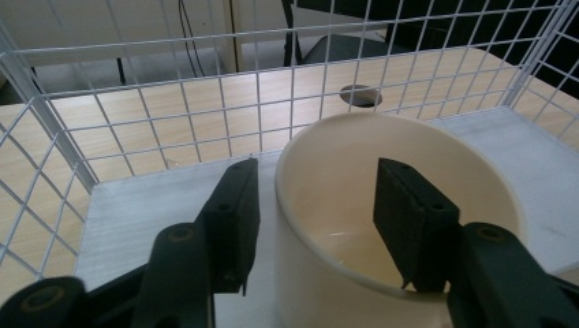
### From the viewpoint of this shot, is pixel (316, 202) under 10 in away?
yes

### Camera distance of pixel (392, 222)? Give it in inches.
approx. 3.5 in

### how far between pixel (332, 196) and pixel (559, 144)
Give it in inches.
approx. 9.8 in

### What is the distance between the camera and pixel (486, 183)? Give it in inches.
approx. 4.7 in

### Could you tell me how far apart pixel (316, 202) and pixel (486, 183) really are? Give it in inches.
approx. 3.1 in

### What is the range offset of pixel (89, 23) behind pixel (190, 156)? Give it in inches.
approx. 52.7 in

